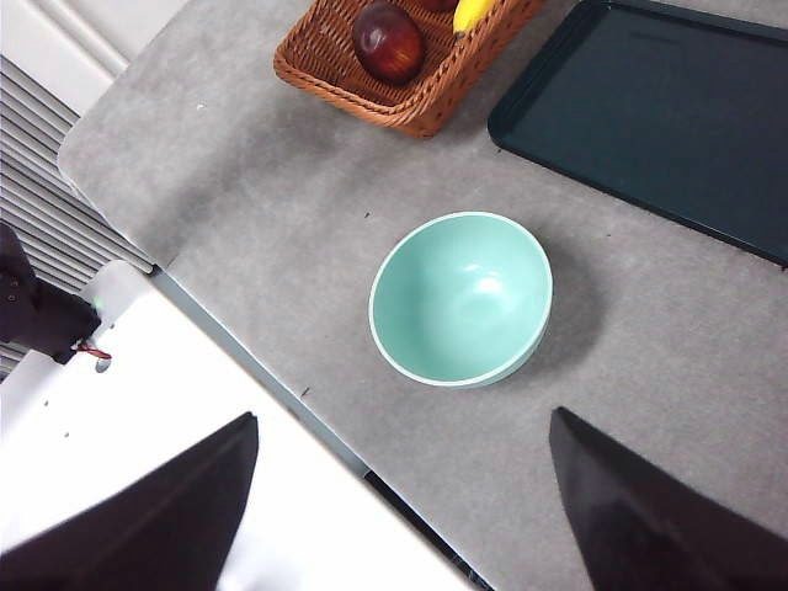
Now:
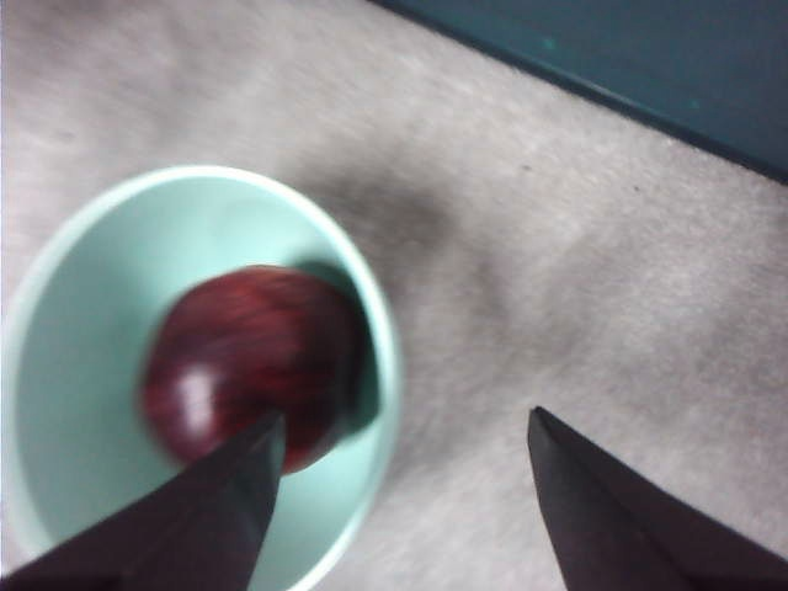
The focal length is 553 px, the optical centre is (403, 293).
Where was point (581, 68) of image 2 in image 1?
[636, 192]
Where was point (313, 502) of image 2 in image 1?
[494, 368]
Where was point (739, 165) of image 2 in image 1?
[711, 236]
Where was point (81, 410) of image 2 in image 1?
[391, 315]
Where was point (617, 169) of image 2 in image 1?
[653, 236]
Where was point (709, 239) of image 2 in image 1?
[696, 267]
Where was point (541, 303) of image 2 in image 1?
[613, 294]
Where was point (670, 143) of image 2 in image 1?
[678, 226]
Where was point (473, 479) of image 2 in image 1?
[573, 375]
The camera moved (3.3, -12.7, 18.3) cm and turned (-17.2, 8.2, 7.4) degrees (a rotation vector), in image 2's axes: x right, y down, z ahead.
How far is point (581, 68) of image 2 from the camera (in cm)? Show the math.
Match in image 1: (636, 192)
Lens distortion: small
Without the rotation = (636, 192) rotated by (17.2, -8.2, -7.4) degrees = (541, -13)
Shift in y = -13 - 68 = -81 px
Pixels from centre = -13 - 293 = -306 px
Depth = (focal length * move down - pixels from centre * move ahead) / shift = (553 * (-12.7) - (-306) * 18.3) / (-81) = (-7023.1 - (-5599.8)) / (-81) = -1423.3 / (-81) = 17.6 cm
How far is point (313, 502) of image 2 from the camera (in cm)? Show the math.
Match in image 1: (494, 368)
Lens distortion: small
Without the rotation = (494, 368) rotated by (17.2, -8.2, -7.4) degrees = (412, 194)
Shift in y = 194 - 502 = -308 px
Pixels from centre = 194 - 293 = -99 px
Depth = (focal length * move down - pixels from centre * move ahead) / shift = (553 * (-12.7) - (-99) * 18.3) / (-308) = (-7023.1 - (-1811.7)) / (-308) = -5211.4 / (-308) = 16.9 cm
